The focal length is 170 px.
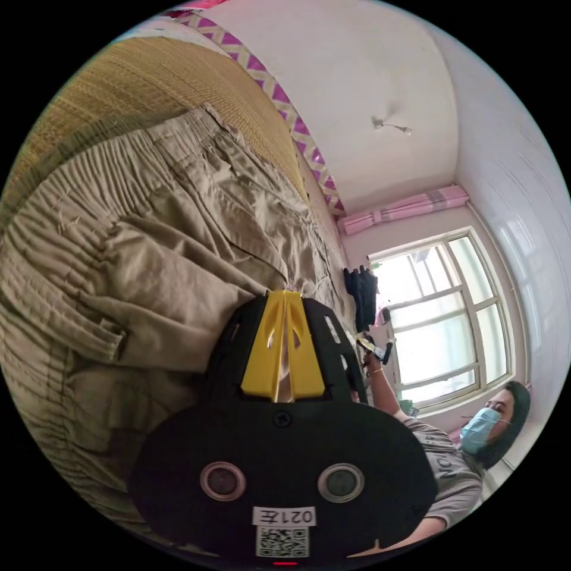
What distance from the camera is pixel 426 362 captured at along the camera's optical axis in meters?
2.16

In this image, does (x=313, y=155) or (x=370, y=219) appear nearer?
(x=313, y=155)

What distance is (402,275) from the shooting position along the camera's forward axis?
2780 millimetres

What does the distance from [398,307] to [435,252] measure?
4.813ft

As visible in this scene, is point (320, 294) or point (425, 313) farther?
point (425, 313)

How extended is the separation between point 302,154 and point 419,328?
350.2cm

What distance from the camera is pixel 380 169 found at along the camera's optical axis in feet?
7.47

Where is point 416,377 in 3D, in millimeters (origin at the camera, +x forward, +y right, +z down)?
(2173, 2256, 1507)

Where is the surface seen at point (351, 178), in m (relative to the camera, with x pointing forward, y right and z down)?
(2.536, 1.176, -2.078)

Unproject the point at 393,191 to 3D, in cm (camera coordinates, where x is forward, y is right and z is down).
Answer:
(268.2, 219.3, -205.1)

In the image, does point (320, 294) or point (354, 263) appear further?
point (354, 263)

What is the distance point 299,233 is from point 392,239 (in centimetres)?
316.7

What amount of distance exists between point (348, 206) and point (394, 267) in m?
1.59

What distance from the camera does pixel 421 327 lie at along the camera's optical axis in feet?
7.83

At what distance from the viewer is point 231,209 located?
26.1 cm

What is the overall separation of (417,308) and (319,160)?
10.105ft

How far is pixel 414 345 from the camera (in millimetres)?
2370

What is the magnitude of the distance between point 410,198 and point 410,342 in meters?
2.80

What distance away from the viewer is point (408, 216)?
2.70m

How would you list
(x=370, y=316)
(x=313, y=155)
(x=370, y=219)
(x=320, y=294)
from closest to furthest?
1. (x=320, y=294)
2. (x=370, y=316)
3. (x=313, y=155)
4. (x=370, y=219)

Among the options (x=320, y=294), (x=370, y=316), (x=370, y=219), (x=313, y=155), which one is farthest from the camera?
(x=370, y=219)

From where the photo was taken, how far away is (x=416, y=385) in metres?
2.09

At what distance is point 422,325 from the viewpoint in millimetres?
2388
